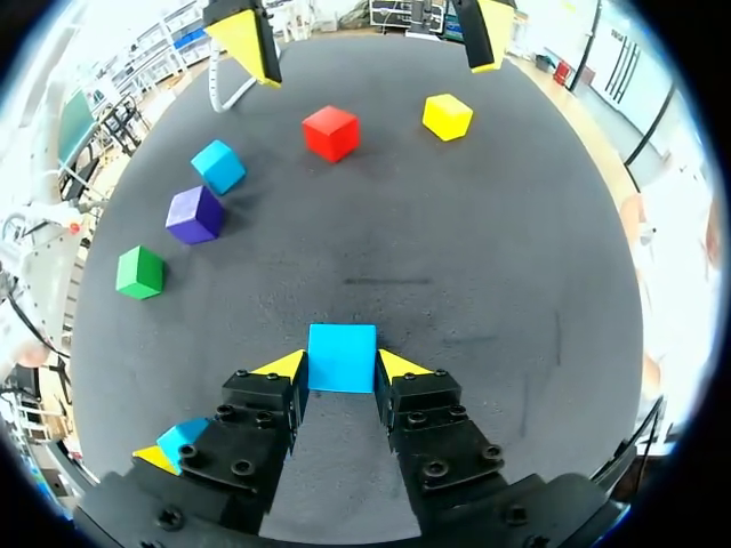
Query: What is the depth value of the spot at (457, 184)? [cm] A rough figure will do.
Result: ~16 cm.
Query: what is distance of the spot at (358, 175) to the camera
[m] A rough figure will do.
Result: ~0.17 m.
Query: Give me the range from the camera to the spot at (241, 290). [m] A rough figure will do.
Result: ~0.14 m.
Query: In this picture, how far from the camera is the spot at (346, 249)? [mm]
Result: ~148 mm.
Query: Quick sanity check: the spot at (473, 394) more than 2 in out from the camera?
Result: Yes.
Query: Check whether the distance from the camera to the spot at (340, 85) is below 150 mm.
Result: No.
